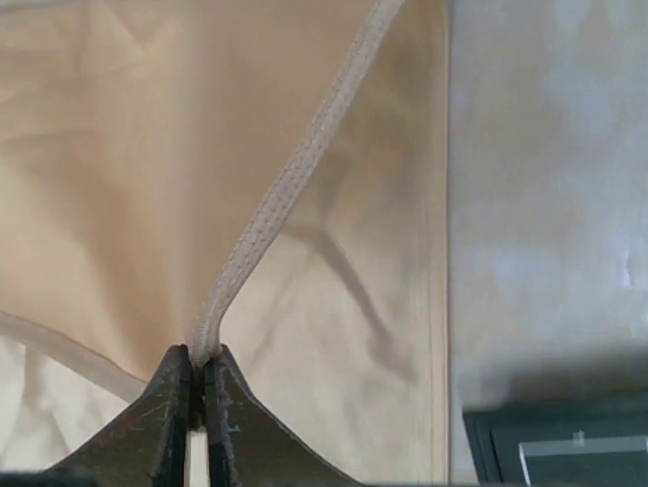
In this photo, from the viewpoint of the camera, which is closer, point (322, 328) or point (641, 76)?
point (641, 76)

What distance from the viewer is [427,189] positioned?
8.79 inches

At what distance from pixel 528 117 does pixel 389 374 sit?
0.104m

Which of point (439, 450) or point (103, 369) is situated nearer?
point (439, 450)

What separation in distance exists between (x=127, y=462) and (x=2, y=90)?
24.2cm

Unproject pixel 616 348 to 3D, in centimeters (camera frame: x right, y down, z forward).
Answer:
(9.5, 3.5, 21.7)

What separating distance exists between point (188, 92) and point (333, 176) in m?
0.066

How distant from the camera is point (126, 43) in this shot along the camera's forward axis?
24.1cm

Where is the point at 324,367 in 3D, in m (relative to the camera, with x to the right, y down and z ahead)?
(-0.001, 0.051, 0.248)

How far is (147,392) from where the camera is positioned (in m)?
0.103

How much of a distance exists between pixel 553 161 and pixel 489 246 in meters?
0.034

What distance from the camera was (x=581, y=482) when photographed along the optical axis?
20.8 centimetres

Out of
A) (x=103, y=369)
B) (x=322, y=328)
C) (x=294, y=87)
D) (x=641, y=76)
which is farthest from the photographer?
(x=103, y=369)

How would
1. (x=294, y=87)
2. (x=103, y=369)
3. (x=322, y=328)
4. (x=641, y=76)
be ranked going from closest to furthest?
(x=641, y=76) → (x=294, y=87) → (x=322, y=328) → (x=103, y=369)

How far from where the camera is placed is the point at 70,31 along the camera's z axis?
0.814ft

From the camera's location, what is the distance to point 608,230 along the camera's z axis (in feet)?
0.693

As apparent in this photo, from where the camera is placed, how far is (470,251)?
224 mm

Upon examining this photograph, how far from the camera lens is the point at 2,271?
10.67 inches

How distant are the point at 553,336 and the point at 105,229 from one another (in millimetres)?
180

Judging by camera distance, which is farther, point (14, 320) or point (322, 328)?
point (14, 320)

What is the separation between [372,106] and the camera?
0.726 ft

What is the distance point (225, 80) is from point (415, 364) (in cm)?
13.1

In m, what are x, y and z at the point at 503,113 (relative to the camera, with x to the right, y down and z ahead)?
(0.057, -0.042, 0.213)
